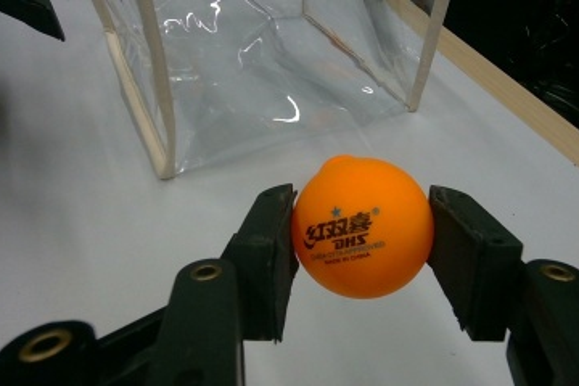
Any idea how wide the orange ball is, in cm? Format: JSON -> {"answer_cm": 3.1}
